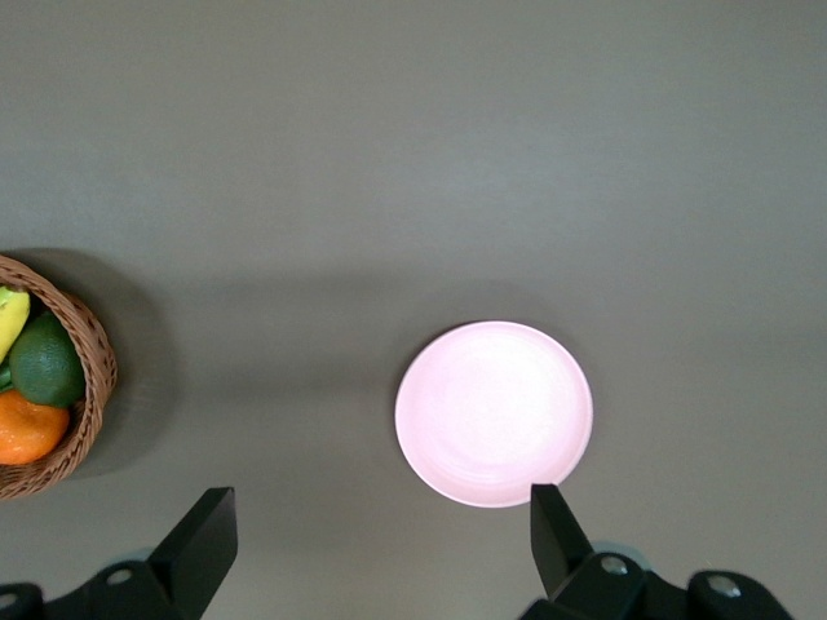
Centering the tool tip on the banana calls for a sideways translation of 13.2 in left.
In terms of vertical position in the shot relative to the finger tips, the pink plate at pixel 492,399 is further up.
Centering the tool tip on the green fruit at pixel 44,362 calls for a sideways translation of 12.7 in left.
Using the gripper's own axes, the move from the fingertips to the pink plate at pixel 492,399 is 3.6 in right, 2.8 in down and 13.6 in forward.
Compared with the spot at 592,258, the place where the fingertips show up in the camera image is lower.
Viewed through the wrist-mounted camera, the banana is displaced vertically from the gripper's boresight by 1.4 in up.
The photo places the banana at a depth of 17.0 in.
